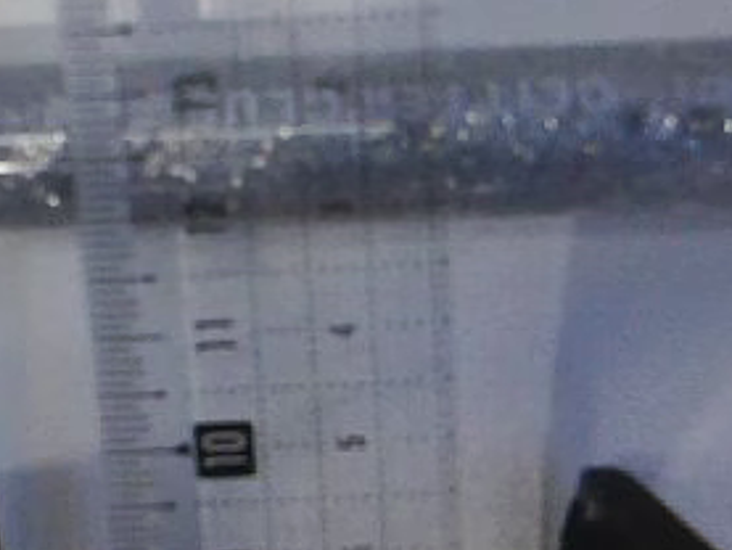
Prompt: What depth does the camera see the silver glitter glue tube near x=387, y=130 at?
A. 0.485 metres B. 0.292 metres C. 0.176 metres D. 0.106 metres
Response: D

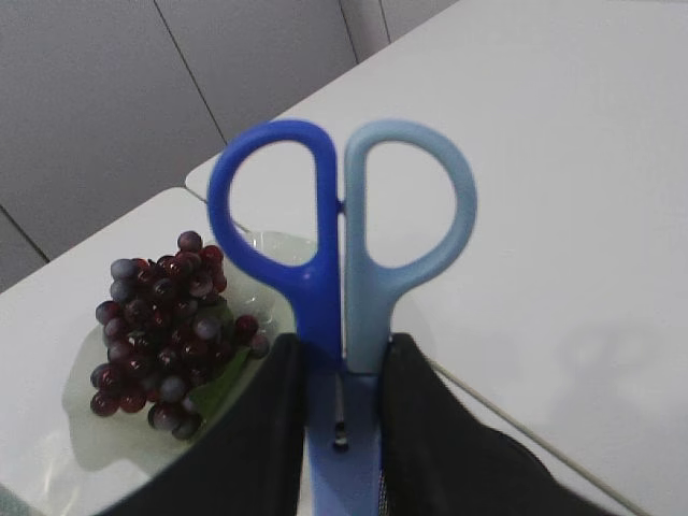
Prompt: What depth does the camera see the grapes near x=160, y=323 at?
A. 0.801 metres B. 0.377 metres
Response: B

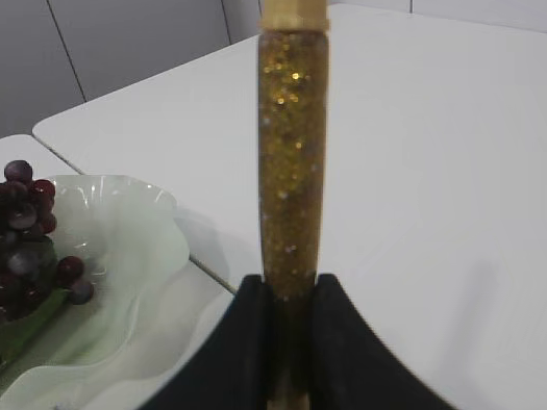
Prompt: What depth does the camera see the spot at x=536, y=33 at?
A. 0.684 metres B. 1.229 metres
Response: A

